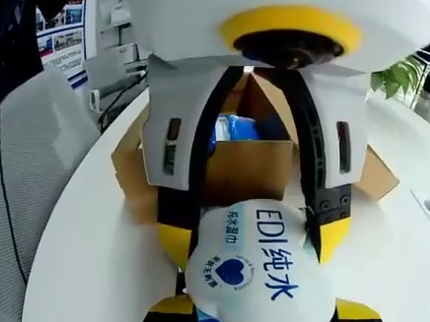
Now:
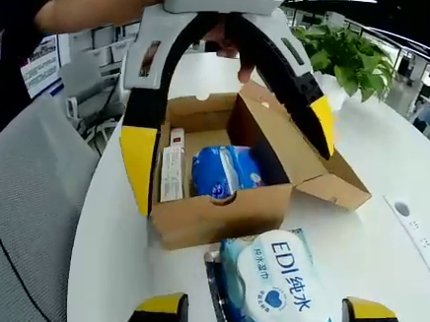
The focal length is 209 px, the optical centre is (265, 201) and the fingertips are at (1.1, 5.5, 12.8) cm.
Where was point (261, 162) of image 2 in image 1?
[264, 134]
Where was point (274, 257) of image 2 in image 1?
[255, 223]
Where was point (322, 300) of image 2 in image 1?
[315, 292]
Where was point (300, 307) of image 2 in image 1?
[274, 294]
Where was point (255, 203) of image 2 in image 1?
[244, 159]
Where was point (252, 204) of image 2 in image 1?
[240, 160]
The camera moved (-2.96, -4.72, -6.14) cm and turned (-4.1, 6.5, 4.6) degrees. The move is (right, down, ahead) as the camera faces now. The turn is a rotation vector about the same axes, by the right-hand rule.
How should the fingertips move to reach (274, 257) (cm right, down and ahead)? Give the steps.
Match in image 1: (255, 223)
Lens distortion: small
Corrected for the turn = (255, 223) rotated by (4.1, -6.5, -4.6) degrees = (232, 210)
Shift in y = 210 - 257 = -47 px
Pixels from centre = 210 - 201 = 9 px
Depth = (focal length * move down - pixels from centre * move ahead) / shift = (209 * (-4.72) - 9 * (-6.14)) / (-47) = (-986.48 - (-55.26)) / (-47) = -931.22 / (-47) = 19.8 cm
Right of the camera ≈ 0.9 cm
Down from the camera ≈ 5.5 cm
From the fingertips = (right, down, depth) - fingertips = (0.9, 5.5, 19.8) - (1.1, 5.5, 12.8) = (-0.2, 0.0, 7.0) cm
If I closed now, would that point be between the fingertips? no
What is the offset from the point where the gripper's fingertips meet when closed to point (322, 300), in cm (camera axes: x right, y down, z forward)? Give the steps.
Match in image 1: (315, 292)
Lens distortion: too large to triangulate
Estimated depth ≈ 16.5 cm
Right of the camera ≈ 5.0 cm
Down from the camera ≈ 8.8 cm
From the fingertips = (right, down, depth) - fingertips = (5.0, 8.8, 16.5) - (1.1, 5.5, 12.8) = (3.9, 3.3, 3.7) cm
If I closed now, would that point be between the fingertips? no
